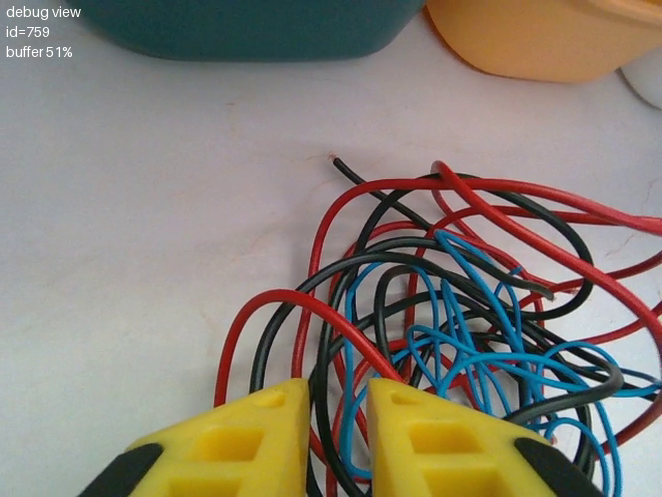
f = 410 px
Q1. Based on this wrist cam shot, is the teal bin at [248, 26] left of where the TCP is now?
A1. yes

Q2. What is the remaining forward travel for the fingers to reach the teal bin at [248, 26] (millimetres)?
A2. about 79 millimetres

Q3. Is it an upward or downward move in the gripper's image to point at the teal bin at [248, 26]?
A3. up

